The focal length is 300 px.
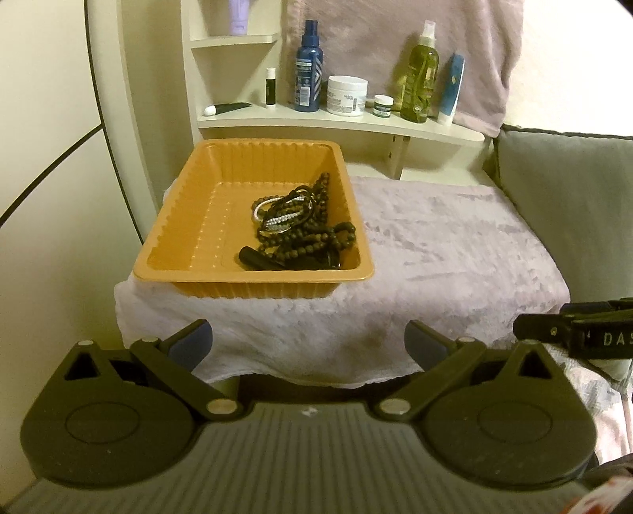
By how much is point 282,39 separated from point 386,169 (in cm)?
29.9

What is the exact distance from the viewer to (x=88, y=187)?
42.6cm

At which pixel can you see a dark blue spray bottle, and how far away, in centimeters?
(309, 71), 38.7 centimeters

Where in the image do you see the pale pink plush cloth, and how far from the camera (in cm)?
(435, 253), 35.4 cm

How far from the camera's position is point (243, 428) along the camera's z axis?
2.00 inches

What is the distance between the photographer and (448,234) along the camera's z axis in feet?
1.264

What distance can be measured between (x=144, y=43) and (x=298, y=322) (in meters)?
0.553

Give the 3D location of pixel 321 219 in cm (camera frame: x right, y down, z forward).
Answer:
(1.2, -4.0, 35.8)

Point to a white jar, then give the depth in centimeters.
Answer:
(347, 96), 40.5 centimeters

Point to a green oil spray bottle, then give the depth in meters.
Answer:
(420, 75), 0.383 meters

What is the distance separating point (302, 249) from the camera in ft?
0.953

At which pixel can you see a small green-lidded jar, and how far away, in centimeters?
(383, 106), 42.8 centimeters

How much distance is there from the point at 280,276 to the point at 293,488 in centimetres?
20.7

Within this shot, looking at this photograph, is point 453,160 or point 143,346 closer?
point 143,346

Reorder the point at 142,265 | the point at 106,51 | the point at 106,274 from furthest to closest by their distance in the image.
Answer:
the point at 106,274 → the point at 106,51 → the point at 142,265

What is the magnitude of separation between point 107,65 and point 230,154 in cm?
32.6

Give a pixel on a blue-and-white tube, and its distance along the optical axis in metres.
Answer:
[451, 89], 0.407 metres

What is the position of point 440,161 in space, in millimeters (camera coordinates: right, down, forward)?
(267, -187, 543)

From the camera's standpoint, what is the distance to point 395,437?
0.157 ft

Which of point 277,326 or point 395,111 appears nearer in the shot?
point 277,326

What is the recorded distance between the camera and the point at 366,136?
1.674ft

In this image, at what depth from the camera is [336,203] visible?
34.8 cm

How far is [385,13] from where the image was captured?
344 millimetres
